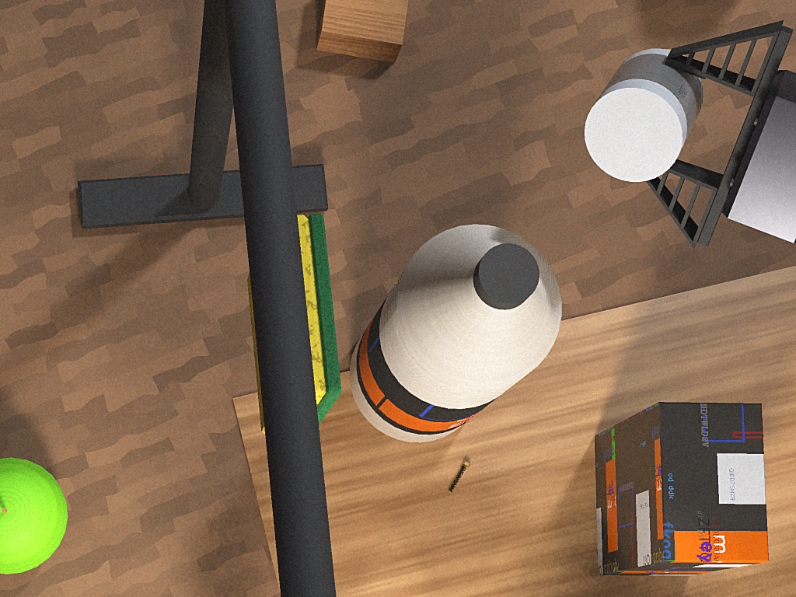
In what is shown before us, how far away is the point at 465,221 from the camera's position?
120.6cm

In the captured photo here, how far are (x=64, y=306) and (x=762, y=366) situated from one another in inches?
18.24

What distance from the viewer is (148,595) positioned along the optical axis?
112.9cm

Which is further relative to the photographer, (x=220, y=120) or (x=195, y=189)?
(x=195, y=189)

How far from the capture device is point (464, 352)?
92.3 cm

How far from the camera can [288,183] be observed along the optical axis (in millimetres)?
695

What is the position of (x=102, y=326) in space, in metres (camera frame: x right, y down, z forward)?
(-0.189, 0.018, 1.159)

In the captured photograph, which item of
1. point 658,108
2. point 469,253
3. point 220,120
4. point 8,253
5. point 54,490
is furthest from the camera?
point 8,253

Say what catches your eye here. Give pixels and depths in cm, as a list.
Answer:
- bottle (643,117): 85.9 cm

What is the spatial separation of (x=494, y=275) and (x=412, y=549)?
330 mm

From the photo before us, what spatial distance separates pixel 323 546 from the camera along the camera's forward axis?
668 mm

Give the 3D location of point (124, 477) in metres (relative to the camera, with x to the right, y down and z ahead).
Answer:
(-0.173, 0.113, 1.141)

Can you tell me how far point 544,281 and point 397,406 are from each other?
0.173 m

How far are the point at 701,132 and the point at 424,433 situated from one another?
0.300 meters

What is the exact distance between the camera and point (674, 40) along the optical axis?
125.3 cm

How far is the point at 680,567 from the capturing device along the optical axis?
1.085m

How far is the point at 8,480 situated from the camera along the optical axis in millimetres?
1072

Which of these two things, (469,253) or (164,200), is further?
(164,200)
